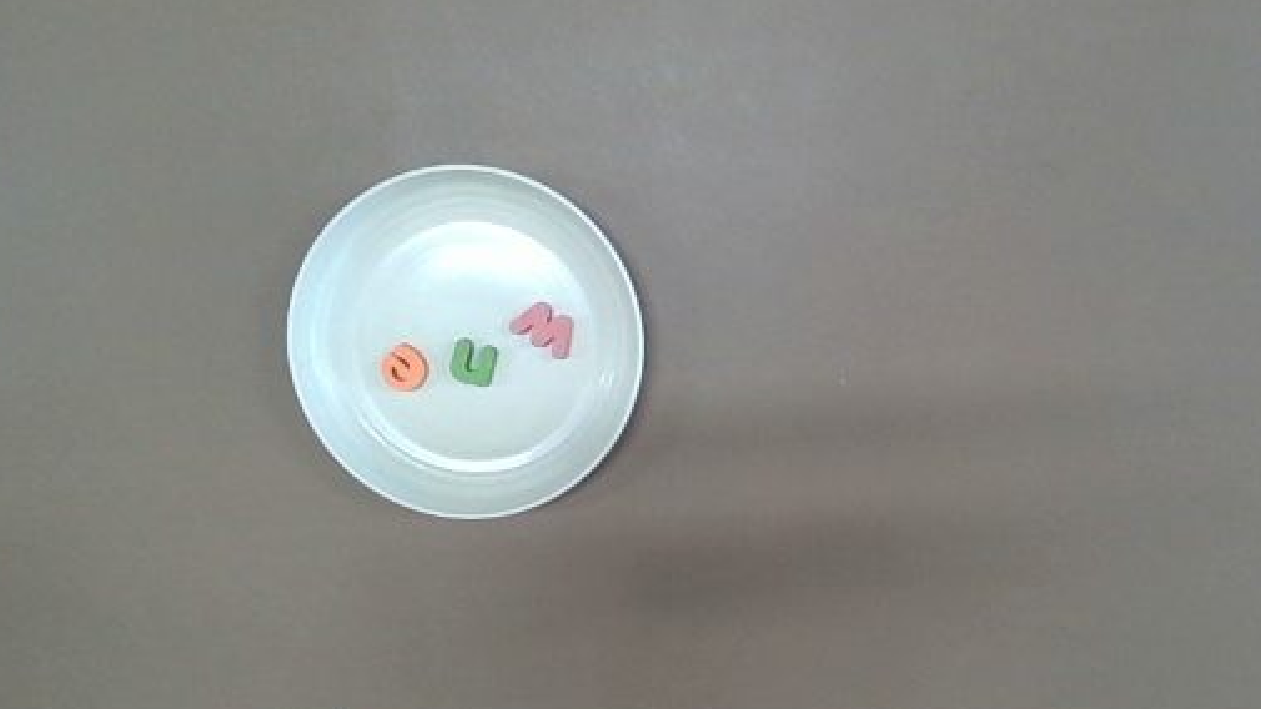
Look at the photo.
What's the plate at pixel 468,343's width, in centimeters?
19.8 cm
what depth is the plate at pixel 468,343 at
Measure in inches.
21.8 in
